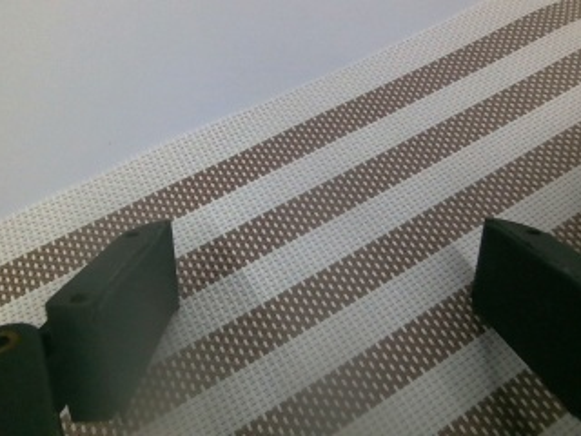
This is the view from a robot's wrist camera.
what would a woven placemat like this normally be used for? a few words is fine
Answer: protecting a table under dishes
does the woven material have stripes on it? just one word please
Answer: yes
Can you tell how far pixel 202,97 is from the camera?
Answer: Approx. 13.5 centimetres.
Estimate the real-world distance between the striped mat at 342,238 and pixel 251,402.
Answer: Approx. 4.8 centimetres.
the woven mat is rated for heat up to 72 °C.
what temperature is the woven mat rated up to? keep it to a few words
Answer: up to 72 °C
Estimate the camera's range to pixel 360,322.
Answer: Approx. 10.0 centimetres.
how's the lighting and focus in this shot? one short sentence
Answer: the light is a bit dim and the picture looks slightly soft.
